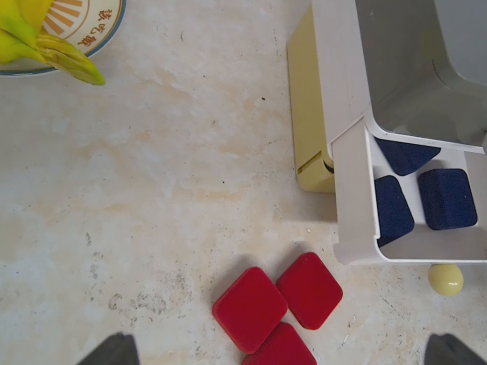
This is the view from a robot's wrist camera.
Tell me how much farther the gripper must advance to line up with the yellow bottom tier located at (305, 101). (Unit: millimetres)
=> 290 millimetres
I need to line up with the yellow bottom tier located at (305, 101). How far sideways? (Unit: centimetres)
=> Right by 3.9 centimetres
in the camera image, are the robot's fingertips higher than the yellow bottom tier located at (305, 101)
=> No
